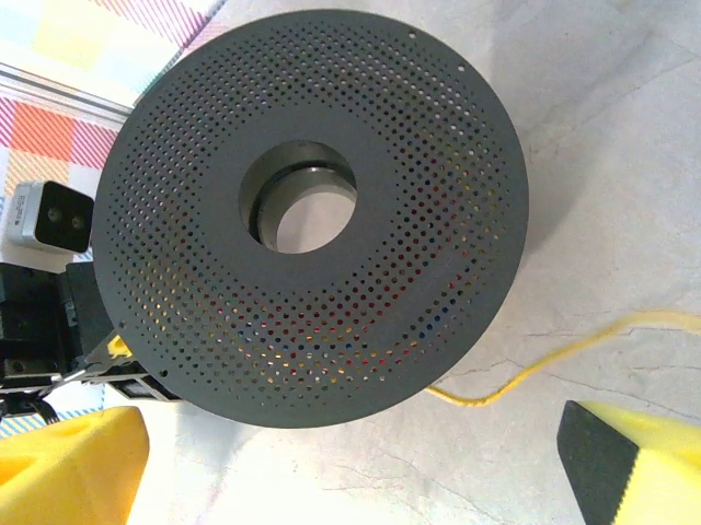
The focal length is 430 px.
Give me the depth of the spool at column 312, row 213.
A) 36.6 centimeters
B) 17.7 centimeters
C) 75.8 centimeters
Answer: A
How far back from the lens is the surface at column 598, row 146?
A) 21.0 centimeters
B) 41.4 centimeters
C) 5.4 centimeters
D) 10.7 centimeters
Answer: A
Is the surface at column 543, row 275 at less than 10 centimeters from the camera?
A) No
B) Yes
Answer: A
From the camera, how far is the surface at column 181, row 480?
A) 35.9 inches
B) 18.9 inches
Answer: B
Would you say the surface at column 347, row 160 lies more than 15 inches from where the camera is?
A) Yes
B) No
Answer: B
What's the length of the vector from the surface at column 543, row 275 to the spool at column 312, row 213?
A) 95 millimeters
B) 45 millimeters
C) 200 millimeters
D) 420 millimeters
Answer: C
